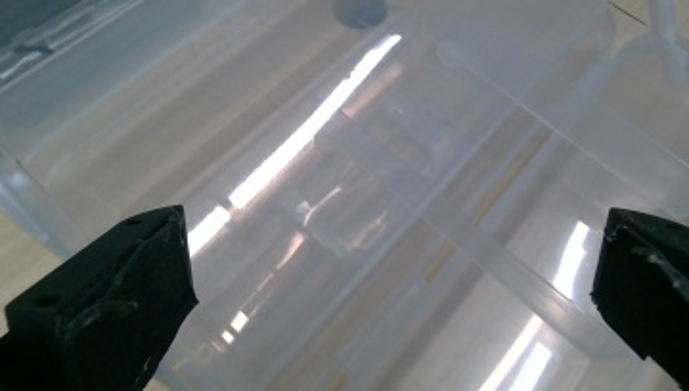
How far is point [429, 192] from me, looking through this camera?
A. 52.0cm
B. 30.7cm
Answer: B
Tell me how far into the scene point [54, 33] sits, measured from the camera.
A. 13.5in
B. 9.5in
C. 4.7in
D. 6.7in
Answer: A
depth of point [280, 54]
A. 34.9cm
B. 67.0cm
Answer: A
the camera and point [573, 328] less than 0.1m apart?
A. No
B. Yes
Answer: A
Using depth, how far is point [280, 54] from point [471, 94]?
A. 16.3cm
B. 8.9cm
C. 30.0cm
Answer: A
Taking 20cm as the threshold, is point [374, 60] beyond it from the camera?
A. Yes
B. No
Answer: A
